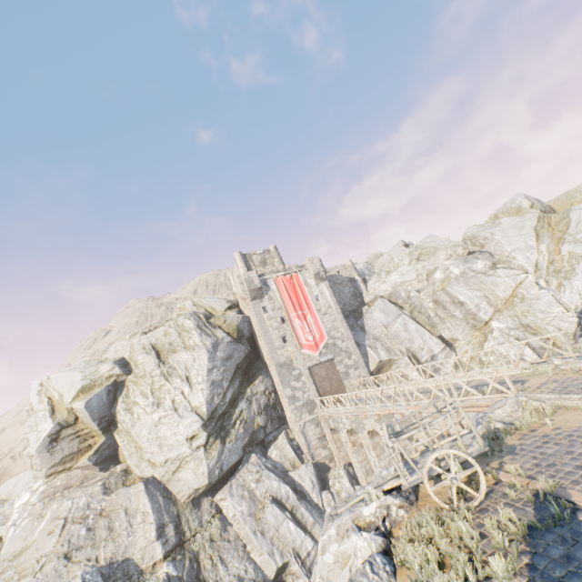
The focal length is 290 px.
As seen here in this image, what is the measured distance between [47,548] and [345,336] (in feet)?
86.7

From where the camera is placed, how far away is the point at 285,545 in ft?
63.0

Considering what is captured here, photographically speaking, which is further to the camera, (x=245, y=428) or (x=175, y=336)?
(x=175, y=336)

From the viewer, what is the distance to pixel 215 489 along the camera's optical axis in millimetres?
22109

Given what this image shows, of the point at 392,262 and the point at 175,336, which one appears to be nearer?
the point at 175,336

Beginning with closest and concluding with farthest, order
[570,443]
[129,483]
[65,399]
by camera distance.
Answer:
[570,443] → [129,483] → [65,399]

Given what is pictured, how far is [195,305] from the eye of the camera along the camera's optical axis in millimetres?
31078

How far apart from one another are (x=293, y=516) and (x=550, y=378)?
18310mm

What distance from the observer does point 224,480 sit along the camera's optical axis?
74.7 ft

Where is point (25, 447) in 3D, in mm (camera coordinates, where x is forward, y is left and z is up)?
(42562, 38905, -22944)

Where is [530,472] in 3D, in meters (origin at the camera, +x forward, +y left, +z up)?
(6.45, -5.31, -4.02)

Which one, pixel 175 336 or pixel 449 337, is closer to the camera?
pixel 175 336

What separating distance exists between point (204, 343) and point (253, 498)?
40.9 ft

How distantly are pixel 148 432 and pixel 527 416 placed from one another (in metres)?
23.9

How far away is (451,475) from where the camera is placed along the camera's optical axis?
20.5ft

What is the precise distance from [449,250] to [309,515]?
30.3 m

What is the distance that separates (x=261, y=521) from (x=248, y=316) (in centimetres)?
1658

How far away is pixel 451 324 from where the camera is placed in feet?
98.7

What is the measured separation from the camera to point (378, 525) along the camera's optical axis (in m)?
6.32

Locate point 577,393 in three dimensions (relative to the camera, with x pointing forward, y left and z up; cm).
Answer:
(982, -968, -345)

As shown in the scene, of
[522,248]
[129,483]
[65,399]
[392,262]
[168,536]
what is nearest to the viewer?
[168,536]

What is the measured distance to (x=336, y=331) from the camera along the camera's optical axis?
30.1 metres

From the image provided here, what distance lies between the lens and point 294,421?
25.5 meters
